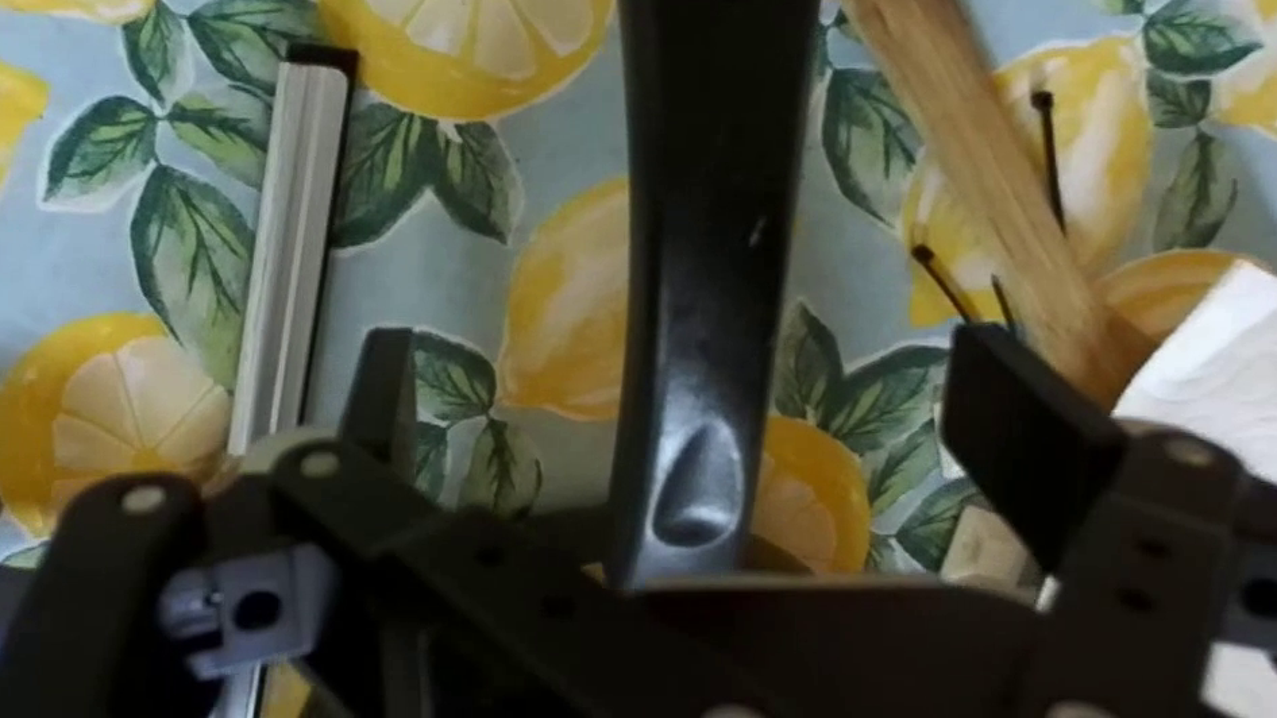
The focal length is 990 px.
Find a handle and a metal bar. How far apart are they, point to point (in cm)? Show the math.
Handle: at (710, 193), depth ≈ 15.1 cm
Metal bar: at (292, 234), depth ≈ 24.8 cm
Offset in the image plane ≈ 8.5 cm
Depth offset = 24.8 − 15.1 = 9.7 cm
Distance = √(offset in the image plane² + depth offset²) = √(8.5² + 9.7²) = 12.9 cm
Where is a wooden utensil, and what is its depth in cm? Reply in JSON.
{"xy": [960, 97], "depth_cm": 26.5}
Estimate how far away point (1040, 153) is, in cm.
28.2
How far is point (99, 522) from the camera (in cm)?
10.4
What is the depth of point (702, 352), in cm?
16.1
